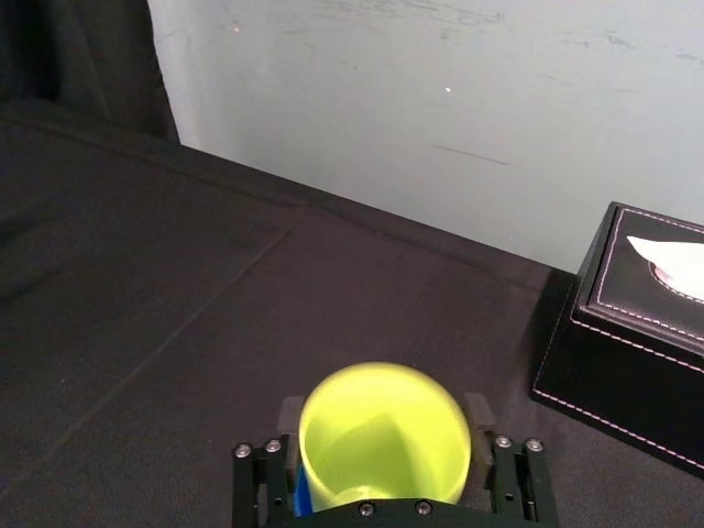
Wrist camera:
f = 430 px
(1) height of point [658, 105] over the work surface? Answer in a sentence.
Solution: Its height is 7.3 cm.
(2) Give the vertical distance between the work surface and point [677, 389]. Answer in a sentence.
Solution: It's 6.5 cm up.
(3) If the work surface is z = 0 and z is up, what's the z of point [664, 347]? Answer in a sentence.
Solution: Its height is 9.0 cm.
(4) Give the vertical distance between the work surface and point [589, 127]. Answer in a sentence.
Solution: Its height is 3.1 cm.
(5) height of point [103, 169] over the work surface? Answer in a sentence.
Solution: Its height is 0.0 cm.
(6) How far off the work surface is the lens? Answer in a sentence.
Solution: It's 27.2 cm up.
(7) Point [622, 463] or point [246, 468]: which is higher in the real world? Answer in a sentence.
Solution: It's point [246, 468].
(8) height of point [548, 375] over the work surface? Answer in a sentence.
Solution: Its height is 3.1 cm.
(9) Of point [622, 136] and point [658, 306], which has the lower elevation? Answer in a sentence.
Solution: It's point [622, 136].
